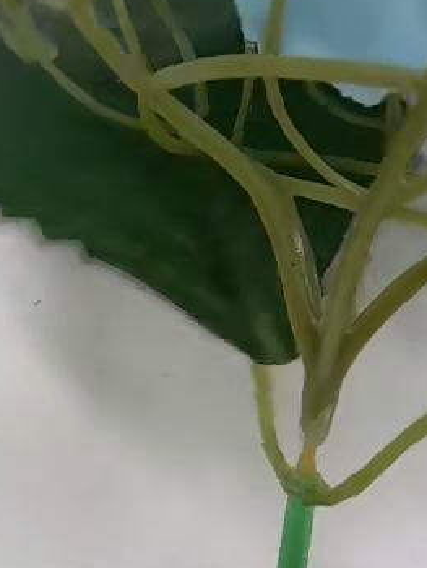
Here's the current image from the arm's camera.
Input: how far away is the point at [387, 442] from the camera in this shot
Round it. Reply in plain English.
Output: 14 centimetres.
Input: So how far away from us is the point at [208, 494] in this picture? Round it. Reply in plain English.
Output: The camera is 15 centimetres from the point at [208, 494].
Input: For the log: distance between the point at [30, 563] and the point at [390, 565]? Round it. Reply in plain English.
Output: Roughly 9 centimetres.
